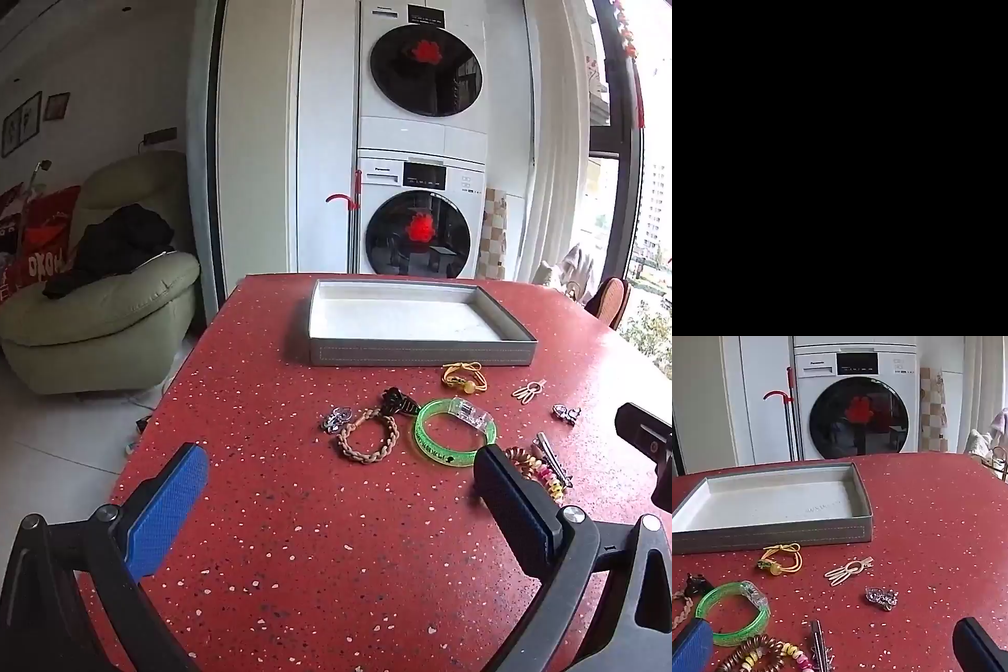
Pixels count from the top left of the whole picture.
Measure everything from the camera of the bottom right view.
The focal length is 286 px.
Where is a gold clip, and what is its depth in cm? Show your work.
Pixel: (849, 571)
Endpoints: (829, 580), (873, 559)
Span in the image = sqrt((873 - 829)^2 + (580 - 559)^2) = 49 px
Real span: about 5.4 cm
Depth = focal length * real span / span in the image = 286 * 5.4 / 49 = 31.5 cm
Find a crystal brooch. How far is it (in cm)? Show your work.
Pixel: (882, 597)
Endpoints: (864, 596), (897, 601)
Span in the image = sqrt((897 - 864)^2 + (601 - 596)^2) = 33 px
Real span: about 3.3 cm
Depth = focal length * real span / span in the image = 286 * 3.3 / 33 = 28.6 cm
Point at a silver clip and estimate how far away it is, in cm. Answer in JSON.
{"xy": [822, 657], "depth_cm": 21.5}
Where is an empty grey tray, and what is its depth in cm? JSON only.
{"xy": [765, 537], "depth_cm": 34.7}
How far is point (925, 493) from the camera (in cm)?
47.3
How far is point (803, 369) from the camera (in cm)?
116.4
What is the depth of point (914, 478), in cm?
53.2
